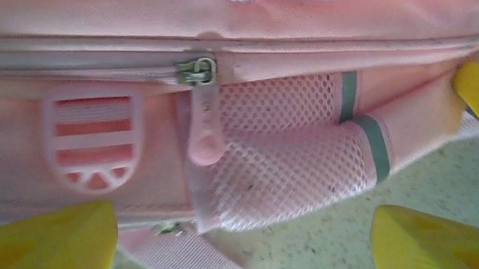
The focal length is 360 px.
Measured in the wrist cam image, the pink strap near (181,256)'s vertical distance from the end effector's aim line is 83 mm down.
To be level with the pink strap near (181,256), the gripper must still advance 54 mm.
Compared with the jaws, the pink strap near (181,256) is off to the left.
